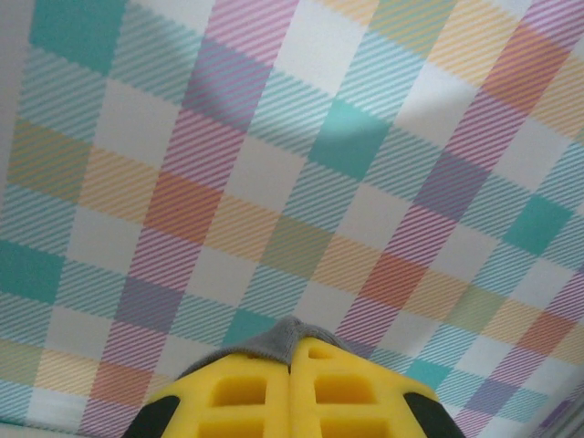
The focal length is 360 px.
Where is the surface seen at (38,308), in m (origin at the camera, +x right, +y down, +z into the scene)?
(-0.374, 0.134, 0.534)

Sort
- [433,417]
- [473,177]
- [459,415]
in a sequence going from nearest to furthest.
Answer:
[433,417] → [473,177] → [459,415]

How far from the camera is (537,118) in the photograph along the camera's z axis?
49.5 centimetres

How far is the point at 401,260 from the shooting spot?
22.38 inches

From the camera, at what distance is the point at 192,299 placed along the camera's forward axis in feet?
1.826

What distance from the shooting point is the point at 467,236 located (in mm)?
563

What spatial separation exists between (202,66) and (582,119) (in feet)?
1.731

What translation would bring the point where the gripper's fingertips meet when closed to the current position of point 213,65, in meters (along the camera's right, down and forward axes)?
(-0.089, -0.221, 0.334)

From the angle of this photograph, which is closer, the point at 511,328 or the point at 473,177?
the point at 473,177

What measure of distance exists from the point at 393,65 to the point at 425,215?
0.223 meters

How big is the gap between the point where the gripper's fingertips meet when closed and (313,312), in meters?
0.514

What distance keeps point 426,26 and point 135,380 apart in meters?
0.689

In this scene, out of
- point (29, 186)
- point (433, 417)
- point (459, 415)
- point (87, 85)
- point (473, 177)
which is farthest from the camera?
point (459, 415)

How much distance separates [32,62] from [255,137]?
26.8 centimetres

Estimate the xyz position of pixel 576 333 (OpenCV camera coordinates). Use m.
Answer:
(0.554, 0.217, 0.679)

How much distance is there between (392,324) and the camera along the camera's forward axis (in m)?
0.620

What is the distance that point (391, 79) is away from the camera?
0.455m

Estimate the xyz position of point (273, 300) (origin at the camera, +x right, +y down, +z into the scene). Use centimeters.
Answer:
(-2.2, 12.8, 57.3)

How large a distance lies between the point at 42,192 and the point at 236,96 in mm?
285

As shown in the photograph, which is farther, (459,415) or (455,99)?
(459,415)

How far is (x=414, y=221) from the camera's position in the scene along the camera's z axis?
54.2cm

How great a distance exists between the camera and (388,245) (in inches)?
21.83

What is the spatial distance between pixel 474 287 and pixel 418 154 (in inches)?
10.65

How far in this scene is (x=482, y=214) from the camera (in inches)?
21.64

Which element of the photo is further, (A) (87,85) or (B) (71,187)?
(B) (71,187)

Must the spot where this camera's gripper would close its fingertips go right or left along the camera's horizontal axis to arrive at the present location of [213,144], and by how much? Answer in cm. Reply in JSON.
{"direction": "left", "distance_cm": 9.5}

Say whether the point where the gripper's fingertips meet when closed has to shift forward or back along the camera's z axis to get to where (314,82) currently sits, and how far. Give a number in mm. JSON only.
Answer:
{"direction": "forward", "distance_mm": 354}
